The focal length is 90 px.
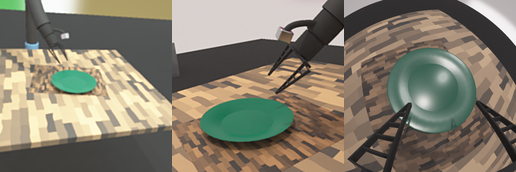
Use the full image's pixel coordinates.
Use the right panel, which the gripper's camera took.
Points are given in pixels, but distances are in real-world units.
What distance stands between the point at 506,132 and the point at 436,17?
0.644 metres

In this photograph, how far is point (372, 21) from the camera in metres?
1.279

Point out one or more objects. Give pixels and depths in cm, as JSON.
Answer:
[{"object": "plate", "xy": [432, 89], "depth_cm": 22.0}]

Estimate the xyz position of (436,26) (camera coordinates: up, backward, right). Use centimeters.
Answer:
(28.2, -34.1, 2.7)

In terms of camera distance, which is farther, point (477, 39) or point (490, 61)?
point (477, 39)

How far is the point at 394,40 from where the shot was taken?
27.2 cm

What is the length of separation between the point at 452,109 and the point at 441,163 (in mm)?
148

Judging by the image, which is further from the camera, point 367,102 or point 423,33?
point 423,33

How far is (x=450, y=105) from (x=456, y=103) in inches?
0.65

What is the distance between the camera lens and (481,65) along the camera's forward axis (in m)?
0.289

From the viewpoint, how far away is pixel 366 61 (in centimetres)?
22.6

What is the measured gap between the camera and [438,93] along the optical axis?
219 millimetres

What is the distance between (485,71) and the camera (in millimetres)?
280

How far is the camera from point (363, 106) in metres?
0.181

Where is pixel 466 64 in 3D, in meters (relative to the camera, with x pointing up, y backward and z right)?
(0.075, -0.276, 0.125)

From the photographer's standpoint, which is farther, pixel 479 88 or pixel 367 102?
pixel 479 88

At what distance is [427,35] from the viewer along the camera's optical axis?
30.3 centimetres

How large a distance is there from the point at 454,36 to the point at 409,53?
0.229 meters
